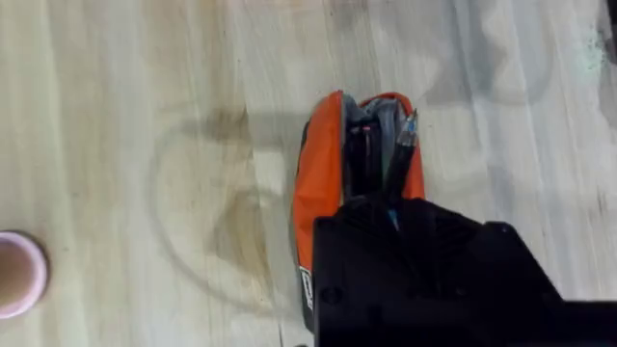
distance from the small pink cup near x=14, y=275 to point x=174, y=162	0.173 m
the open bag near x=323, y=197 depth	0.265 m
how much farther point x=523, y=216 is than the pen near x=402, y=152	0.161 m
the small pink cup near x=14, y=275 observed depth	0.320 m
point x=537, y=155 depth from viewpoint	0.353 m
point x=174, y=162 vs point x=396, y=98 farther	point x=174, y=162
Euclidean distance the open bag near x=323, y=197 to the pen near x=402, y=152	0.090 m
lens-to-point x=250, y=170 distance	0.347 m
